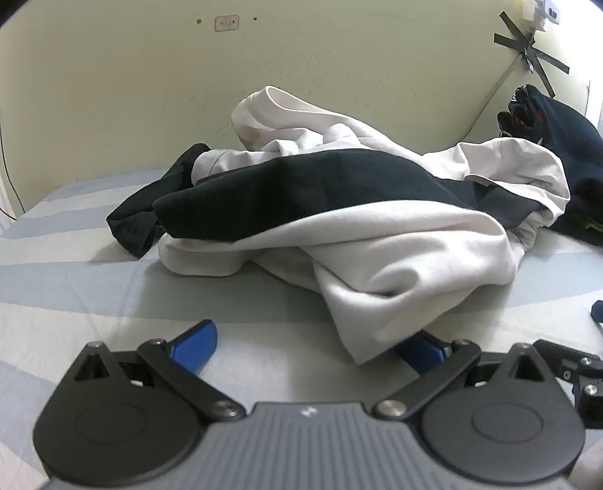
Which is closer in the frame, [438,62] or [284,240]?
[284,240]

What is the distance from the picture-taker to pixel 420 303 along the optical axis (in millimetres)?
108

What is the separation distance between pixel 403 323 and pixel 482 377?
0.139ft

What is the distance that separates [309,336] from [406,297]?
0.07 meters

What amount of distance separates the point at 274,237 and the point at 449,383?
10.2 cm

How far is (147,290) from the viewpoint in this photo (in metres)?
0.18

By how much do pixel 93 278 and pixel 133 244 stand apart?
0.05 meters

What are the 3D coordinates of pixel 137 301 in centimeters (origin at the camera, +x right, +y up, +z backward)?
(-12.0, -3.3, -17.0)

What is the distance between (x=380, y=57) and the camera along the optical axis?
0.931ft

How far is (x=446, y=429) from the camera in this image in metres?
0.05

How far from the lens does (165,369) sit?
2.89 inches

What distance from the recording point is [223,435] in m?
0.05

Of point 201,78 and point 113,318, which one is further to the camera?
point 201,78

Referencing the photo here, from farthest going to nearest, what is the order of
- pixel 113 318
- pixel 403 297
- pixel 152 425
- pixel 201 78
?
1. pixel 201 78
2. pixel 113 318
3. pixel 403 297
4. pixel 152 425

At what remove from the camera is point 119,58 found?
23.4 cm

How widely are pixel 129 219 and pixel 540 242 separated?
38.2 centimetres

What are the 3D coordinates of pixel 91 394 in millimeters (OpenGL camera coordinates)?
(-59, -38, -52)

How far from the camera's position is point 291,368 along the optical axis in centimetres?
13.6

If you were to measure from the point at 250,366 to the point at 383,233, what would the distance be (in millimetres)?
94

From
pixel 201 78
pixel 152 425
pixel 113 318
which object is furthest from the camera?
pixel 201 78

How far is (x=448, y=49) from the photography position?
0.901 feet

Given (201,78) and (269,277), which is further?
(201,78)

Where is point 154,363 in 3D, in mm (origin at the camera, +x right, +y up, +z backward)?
(-50, -35, -76)
